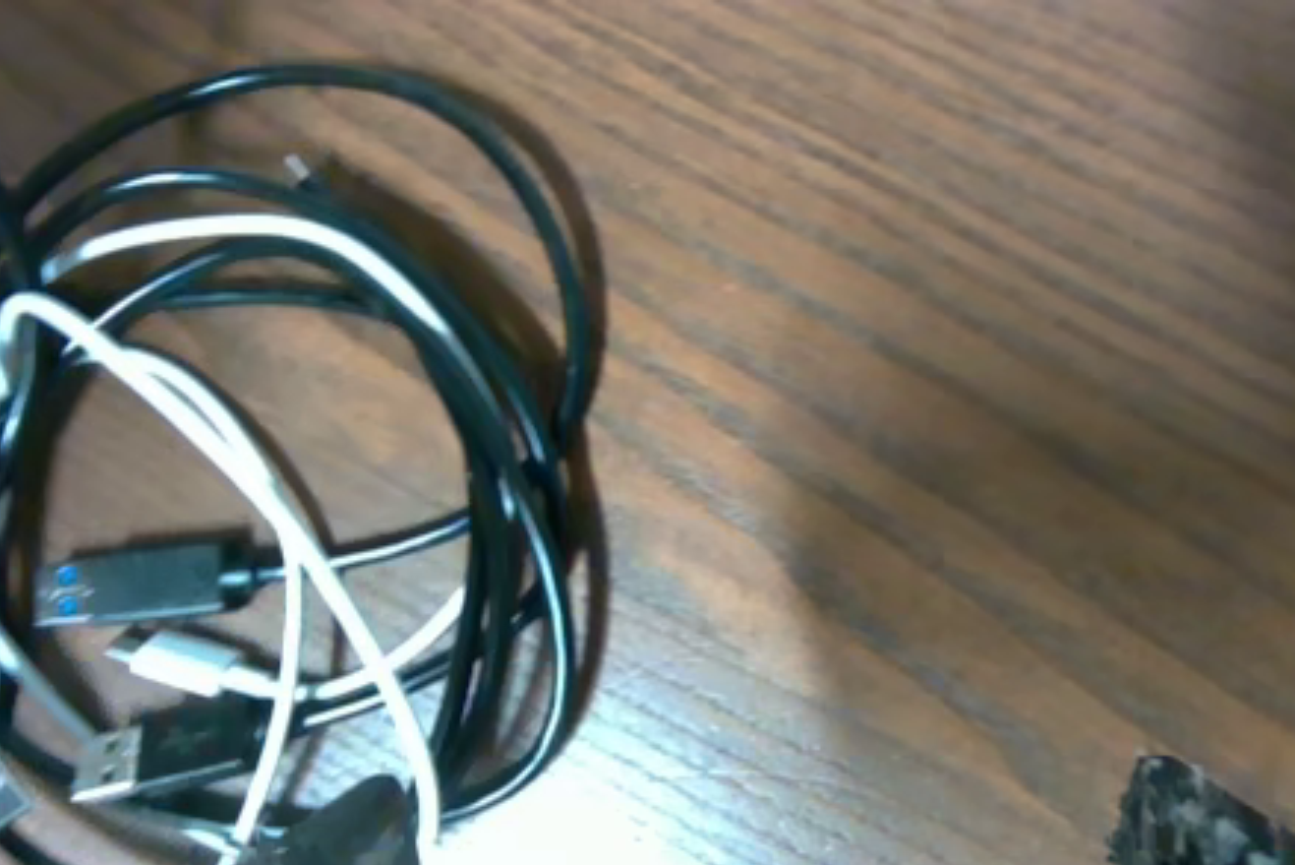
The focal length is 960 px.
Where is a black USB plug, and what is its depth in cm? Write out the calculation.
Location: (169, 580)
Endpoints: (142, 548), (149, 622)
Apparent size = √((149 − 142)² + (622 − 548)²) = 74 px
True size ≈ 1.4 cm
Depth = focal length × true size ÷ apparent size = 960 × 1.4 ÷ 74 = 18.2 cm
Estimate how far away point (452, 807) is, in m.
0.18
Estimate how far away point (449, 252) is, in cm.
18.5
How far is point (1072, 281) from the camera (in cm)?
17.2
